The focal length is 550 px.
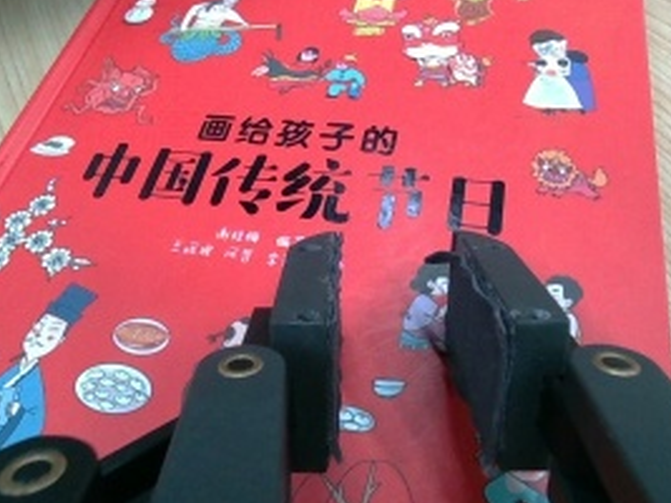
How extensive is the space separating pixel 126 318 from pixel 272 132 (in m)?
0.060

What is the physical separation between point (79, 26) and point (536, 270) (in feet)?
0.545

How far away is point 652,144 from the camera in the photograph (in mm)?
128

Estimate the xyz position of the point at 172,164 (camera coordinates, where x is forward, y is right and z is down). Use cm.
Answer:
(14.5, -4.3, -2.3)

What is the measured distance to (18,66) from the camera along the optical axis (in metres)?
0.194

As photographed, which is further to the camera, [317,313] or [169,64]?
[169,64]

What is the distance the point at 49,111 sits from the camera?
0.163 meters

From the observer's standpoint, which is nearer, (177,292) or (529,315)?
(529,315)

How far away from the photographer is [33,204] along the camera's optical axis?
0.474ft

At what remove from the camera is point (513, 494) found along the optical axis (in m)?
0.095

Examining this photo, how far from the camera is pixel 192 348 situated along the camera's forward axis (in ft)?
0.385

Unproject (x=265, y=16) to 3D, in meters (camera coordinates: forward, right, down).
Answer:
(0.171, -0.022, -0.074)

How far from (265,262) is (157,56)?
8.6cm

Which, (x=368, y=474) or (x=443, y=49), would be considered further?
(x=443, y=49)

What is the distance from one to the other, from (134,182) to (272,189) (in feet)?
0.125

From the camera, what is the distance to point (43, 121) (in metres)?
0.161

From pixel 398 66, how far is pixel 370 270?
2.53 inches

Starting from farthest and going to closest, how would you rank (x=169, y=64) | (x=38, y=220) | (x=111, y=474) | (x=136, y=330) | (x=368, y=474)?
(x=169, y=64) > (x=38, y=220) > (x=136, y=330) > (x=368, y=474) > (x=111, y=474)

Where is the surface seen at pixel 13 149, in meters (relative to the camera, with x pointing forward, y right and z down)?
(0.157, -0.092, -0.029)

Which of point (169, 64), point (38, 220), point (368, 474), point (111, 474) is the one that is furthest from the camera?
point (169, 64)

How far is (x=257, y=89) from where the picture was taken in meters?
0.154

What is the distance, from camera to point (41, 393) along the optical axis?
4.61 inches

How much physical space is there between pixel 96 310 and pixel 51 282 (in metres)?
0.016
